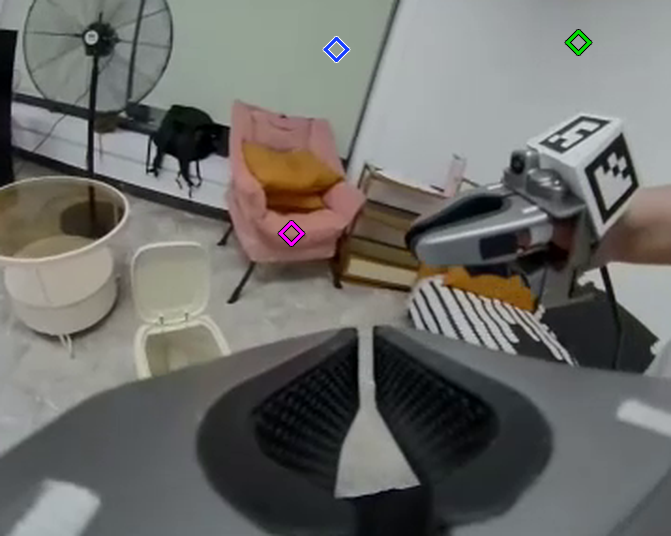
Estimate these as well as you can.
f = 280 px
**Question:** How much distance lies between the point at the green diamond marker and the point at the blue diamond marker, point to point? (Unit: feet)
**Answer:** Roughly 5.3 ft

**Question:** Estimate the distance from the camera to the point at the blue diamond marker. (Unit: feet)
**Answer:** Roughly 4.8 ft

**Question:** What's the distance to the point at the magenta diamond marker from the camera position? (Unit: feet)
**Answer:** Roughly 4.2 ft

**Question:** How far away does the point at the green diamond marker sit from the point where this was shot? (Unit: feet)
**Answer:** Roughly 3.4 ft

